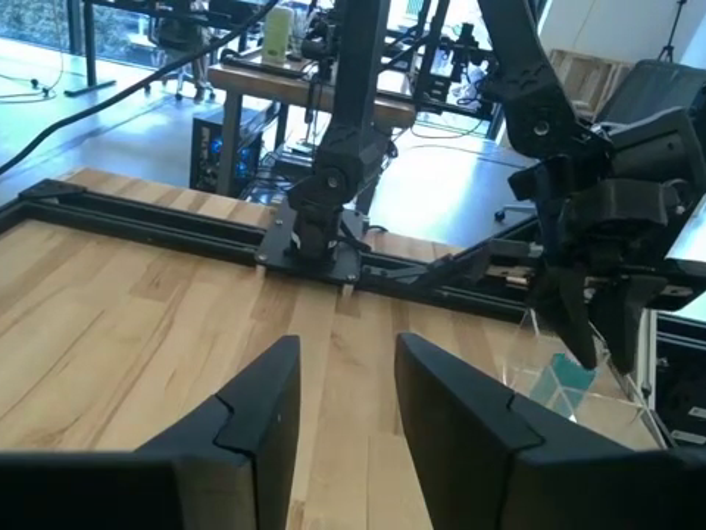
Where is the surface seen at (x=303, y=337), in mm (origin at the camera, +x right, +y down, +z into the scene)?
(-52, 75, 489)

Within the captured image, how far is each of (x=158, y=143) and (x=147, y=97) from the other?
4.129ft

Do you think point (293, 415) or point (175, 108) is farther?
point (175, 108)

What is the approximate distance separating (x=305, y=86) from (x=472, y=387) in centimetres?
179.1

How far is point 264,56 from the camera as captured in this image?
193.1 cm

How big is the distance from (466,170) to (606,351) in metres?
3.874

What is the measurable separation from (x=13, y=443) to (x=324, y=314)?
0.310m

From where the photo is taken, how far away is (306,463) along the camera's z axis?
35.9cm

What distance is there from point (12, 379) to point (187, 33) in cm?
386.5

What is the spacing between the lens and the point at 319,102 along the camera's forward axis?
1.744 m

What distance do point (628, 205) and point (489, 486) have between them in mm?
371

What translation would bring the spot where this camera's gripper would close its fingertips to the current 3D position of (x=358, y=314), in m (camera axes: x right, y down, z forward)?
(0.005, 0.036, 0.436)

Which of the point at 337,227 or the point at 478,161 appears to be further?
the point at 478,161

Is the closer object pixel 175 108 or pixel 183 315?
pixel 183 315

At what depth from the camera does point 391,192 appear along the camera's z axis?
3.292 metres

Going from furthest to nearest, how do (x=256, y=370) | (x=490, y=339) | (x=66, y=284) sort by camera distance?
(x=490, y=339), (x=66, y=284), (x=256, y=370)

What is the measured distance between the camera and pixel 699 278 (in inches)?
16.04

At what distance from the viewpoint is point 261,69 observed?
1807 millimetres

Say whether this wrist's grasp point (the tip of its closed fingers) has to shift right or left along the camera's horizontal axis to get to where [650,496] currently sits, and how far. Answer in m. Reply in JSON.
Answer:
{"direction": "right", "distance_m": 0.024}

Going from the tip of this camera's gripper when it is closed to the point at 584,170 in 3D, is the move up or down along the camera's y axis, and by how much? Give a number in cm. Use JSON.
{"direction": "up", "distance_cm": 10.5}

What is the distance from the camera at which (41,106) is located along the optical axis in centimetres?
350.5

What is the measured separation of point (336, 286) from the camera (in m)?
0.587

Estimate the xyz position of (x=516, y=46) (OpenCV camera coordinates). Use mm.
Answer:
(144, -193, 434)

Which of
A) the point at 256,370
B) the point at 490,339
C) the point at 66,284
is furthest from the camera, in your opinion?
the point at 490,339

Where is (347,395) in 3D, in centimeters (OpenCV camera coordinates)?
(-0.6, 11.8, 43.2)

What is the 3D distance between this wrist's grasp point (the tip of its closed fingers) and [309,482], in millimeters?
276

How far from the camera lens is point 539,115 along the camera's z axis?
17.28 inches
